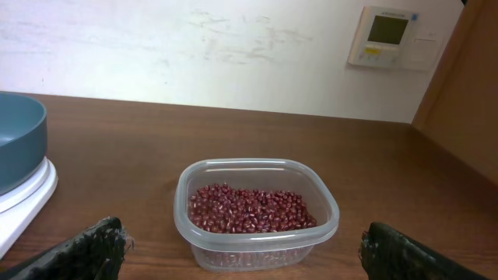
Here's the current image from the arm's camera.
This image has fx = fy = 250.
forward distance from the jaw tips along the tool axis to the scale at (x=23, y=201) (m) = 0.145
side offset from the fingertips to the scale at (x=23, y=201) (m; use signs: + is right) = -0.243
left or right from the fingertips to the bowl at (x=23, y=112) = left
end effector approach offset of the bowl at (x=23, y=112) (m) = 0.228
